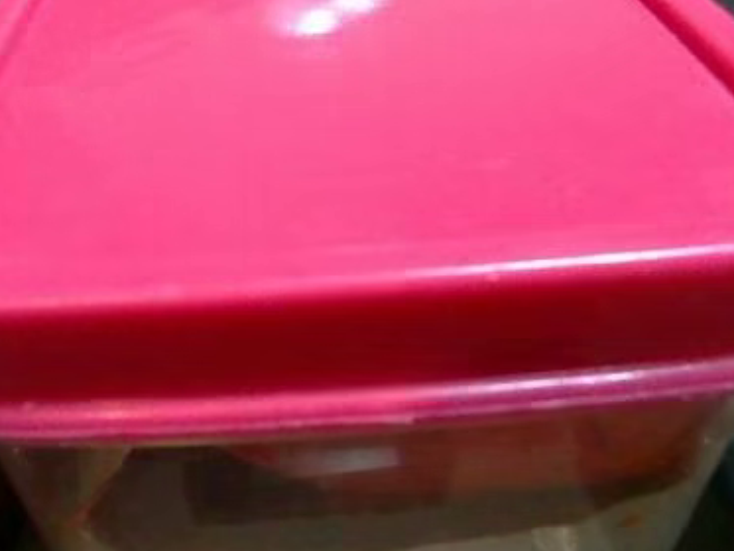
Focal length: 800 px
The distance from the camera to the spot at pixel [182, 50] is 64 millimeters.
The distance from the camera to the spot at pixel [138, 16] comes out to 68 millimeters.
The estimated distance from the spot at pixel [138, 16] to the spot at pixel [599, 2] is 39 millimeters.
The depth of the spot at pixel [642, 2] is 67 millimeters.
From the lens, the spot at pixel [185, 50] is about 64 millimeters away.
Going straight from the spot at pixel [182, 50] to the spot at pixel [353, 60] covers 14 millimeters.
